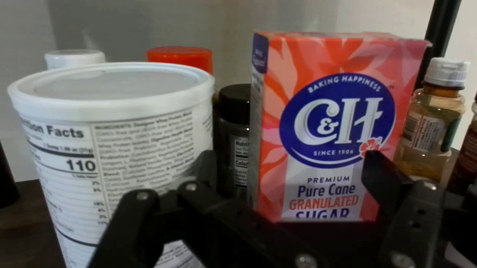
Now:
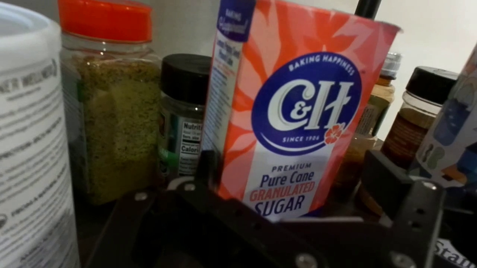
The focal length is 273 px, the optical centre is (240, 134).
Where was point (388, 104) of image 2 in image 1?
[459, 116]
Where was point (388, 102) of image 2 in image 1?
[459, 114]
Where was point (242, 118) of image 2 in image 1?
[271, 135]
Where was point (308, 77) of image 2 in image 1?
[330, 97]
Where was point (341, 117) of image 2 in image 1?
[376, 131]
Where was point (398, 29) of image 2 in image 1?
[426, 43]
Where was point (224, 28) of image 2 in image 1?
[255, 63]
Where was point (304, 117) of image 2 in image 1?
[333, 132]
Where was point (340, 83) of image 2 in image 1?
[367, 99]
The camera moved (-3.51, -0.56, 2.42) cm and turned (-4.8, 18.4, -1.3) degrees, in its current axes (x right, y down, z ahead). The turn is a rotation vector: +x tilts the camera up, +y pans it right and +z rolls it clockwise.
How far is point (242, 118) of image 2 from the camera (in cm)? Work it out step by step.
Match in image 1: (271, 135)
Lens distortion: small
Corrected for the turn = (271, 135) rotated by (4.8, -18.4, 1.3) degrees = (183, 111)
Parallax in x = 183 - 242 = -59 px
Pixels from centre = 183 - 240 = -57 px
Depth = (focal length × move right - pixels from centre × move ahead) / parallax = (273 × (-3.51) - (-57) × 2.42) / (-59) = (-958.23 - (-137.94)) / (-59) = -820.29 / (-59) = 13.9 cm
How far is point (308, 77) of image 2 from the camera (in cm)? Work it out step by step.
Match in image 1: (330, 97)
Lens distortion: small
Corrected for the turn = (330, 97) rotated by (4.8, -18.4, 1.3) degrees = (241, 77)
Parallax in x = 241 - 308 = -67 px
Pixels from centre = 241 - 240 = 1 px
Depth = (focal length × move right - pixels from centre × move ahead) / parallax = (273 × (-3.51) - 1 × 2.42) / (-67) = (-958.23 - 2.42) / (-67) = -960.65 / (-67) = 14.3 cm
